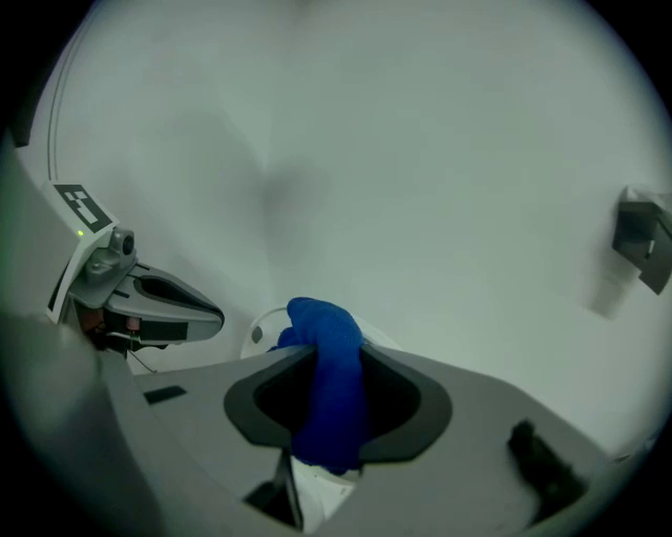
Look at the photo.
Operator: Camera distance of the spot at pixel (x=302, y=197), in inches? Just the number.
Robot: 19.0
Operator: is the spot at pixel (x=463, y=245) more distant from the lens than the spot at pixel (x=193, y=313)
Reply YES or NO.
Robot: YES
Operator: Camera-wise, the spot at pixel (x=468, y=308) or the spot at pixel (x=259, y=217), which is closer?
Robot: spot at pixel (x=468, y=308)
